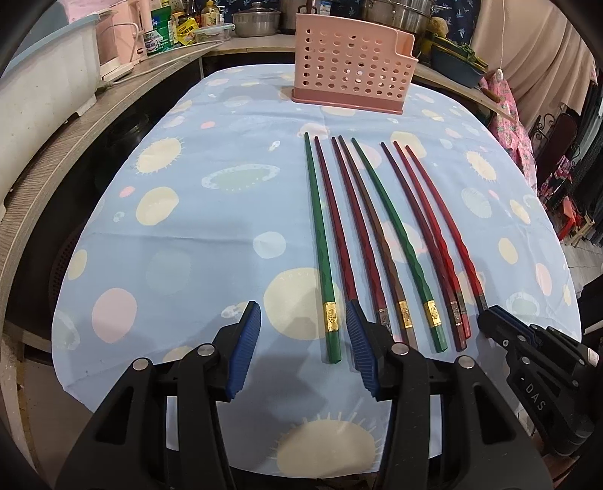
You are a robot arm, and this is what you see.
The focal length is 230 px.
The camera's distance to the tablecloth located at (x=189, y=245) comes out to 0.168 m.
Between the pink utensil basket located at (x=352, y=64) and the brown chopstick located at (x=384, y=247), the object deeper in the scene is the pink utensil basket.
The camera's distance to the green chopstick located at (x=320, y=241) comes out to 0.175 m.
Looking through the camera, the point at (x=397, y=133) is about 0.274 m away.
